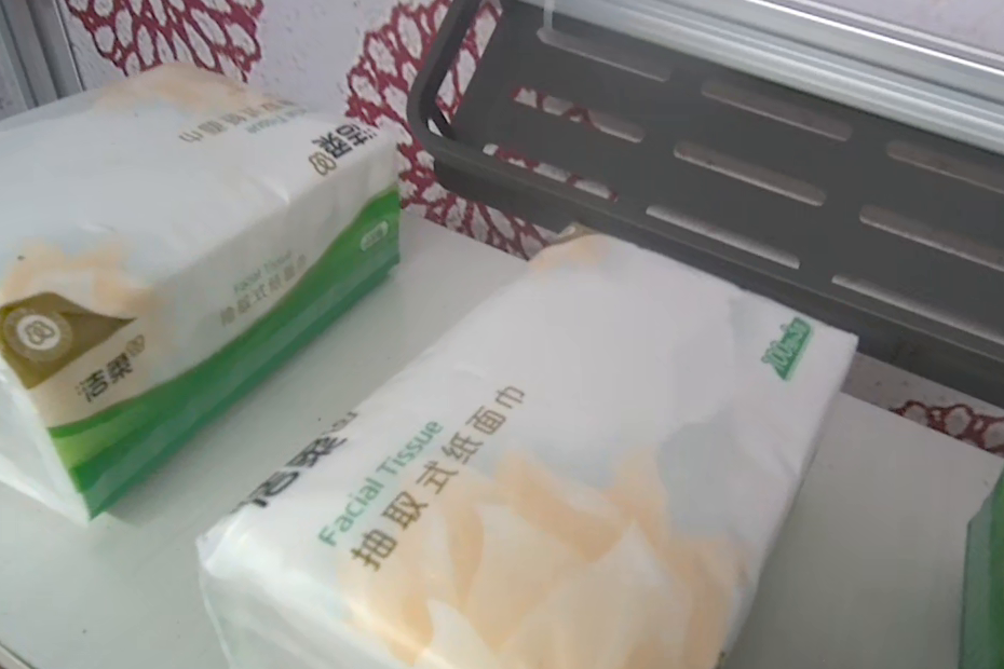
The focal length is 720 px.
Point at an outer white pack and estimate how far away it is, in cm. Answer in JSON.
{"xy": [482, 579], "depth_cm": 11.7}
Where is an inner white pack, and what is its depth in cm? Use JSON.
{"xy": [57, 283], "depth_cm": 15.5}
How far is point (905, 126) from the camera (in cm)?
33.0
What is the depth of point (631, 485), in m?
0.134
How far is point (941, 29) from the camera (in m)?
0.338
